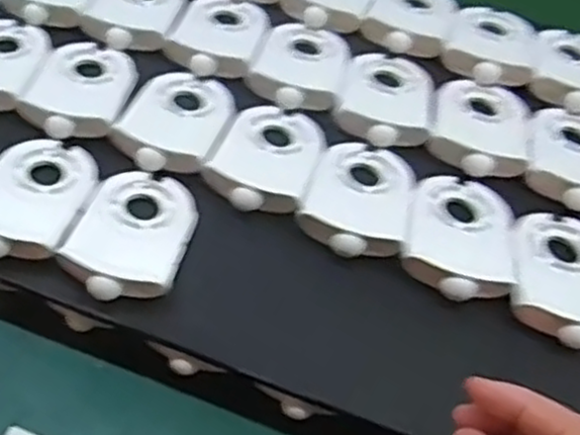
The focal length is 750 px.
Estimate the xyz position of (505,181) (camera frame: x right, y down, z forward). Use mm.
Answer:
(127, -21, 479)

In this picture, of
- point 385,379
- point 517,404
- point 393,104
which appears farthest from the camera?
point 393,104

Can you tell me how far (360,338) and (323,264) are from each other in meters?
0.045

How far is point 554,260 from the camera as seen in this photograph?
437 mm

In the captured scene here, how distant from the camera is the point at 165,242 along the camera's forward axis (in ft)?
1.300

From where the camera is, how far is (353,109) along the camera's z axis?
0.477m

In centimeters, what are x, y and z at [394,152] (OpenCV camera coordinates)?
(6.2, -4.0, 47.5)

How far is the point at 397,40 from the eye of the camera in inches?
20.89

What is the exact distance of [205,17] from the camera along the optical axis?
0.520 meters

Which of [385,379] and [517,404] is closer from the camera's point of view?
[517,404]

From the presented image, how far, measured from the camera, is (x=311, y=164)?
0.452 meters

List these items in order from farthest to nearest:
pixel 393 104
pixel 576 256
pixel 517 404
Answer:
pixel 393 104, pixel 576 256, pixel 517 404

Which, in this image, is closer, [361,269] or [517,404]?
[517,404]

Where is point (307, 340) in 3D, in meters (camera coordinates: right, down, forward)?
(0.008, 0.066, 0.408)

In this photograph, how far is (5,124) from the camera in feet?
1.425

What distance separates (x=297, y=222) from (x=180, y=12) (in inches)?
7.41

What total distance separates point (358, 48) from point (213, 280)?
0.212 m

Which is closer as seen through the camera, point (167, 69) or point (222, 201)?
point (222, 201)

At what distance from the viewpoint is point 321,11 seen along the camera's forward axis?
21.03 inches

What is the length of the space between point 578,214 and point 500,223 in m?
0.052

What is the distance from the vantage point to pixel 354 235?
415 mm

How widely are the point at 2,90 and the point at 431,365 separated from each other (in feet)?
0.939

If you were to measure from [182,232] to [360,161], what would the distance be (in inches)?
4.82
